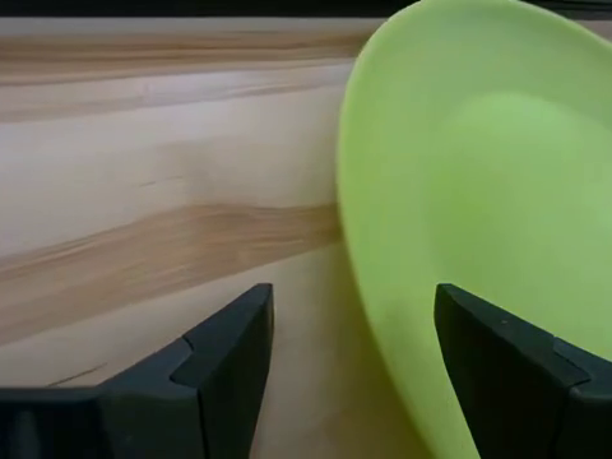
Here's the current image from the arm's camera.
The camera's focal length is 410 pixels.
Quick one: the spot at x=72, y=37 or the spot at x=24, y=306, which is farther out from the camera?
The spot at x=72, y=37
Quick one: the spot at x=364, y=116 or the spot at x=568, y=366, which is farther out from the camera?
The spot at x=364, y=116
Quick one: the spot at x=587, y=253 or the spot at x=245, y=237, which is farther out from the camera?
The spot at x=587, y=253
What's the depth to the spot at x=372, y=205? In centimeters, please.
About 13.0 centimeters
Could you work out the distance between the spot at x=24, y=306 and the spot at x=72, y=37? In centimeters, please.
About 8.2 centimeters
